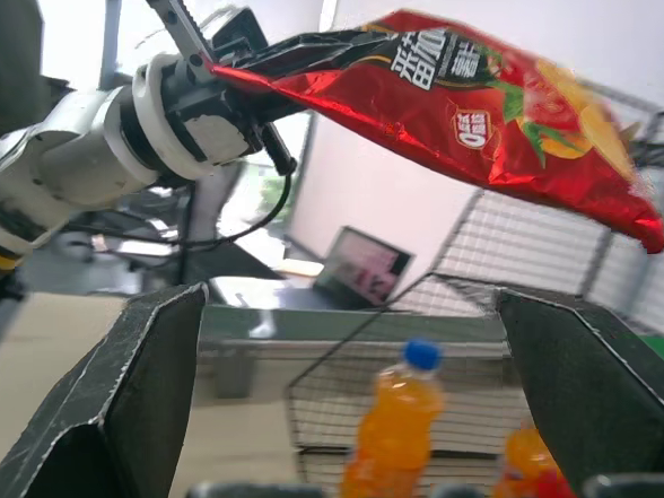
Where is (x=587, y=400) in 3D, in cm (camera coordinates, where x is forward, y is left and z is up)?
(7.3, -4.1, -2.5)

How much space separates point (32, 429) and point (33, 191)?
26.1cm

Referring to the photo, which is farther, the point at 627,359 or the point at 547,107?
the point at 547,107

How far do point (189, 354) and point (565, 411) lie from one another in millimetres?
70

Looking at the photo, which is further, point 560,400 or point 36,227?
point 36,227

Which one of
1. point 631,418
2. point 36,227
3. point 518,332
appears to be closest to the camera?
point 631,418

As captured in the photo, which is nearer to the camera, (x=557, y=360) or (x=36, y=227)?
(x=557, y=360)

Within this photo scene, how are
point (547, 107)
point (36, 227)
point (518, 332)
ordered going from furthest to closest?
1. point (36, 227)
2. point (547, 107)
3. point (518, 332)

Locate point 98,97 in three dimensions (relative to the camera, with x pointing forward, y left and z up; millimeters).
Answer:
(262, 141, 91)

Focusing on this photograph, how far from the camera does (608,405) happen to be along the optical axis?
6.9cm

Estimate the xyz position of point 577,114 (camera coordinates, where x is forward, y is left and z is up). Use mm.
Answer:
(201, -109, 60)

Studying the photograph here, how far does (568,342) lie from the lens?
0.078 meters

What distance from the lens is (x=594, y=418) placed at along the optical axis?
72 mm

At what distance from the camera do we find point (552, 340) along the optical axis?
0.083 metres

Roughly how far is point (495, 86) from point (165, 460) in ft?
0.652

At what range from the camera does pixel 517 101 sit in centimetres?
20.1

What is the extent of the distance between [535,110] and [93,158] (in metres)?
0.233

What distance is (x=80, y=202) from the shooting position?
27.3 cm

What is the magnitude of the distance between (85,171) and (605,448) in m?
0.274

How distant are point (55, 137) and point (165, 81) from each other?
74 mm

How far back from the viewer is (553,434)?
0.083m

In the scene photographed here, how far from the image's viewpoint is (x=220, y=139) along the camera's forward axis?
247 millimetres

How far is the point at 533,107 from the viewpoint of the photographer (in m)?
0.200
